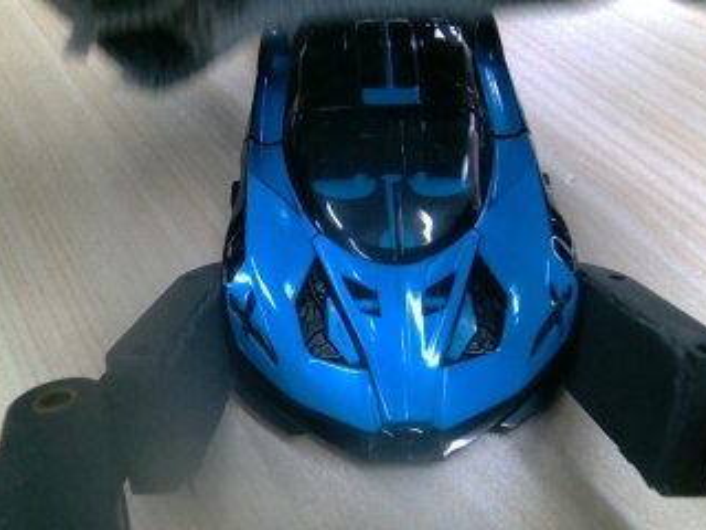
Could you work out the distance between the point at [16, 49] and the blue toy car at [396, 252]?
0.164 m

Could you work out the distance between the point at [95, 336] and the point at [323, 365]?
0.064 m

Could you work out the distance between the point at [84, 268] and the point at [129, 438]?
0.070 m

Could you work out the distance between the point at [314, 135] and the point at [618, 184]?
0.090 m

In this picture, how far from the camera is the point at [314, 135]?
0.086 m

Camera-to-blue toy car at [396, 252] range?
0.079 m

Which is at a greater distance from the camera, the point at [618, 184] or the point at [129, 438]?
the point at [618, 184]

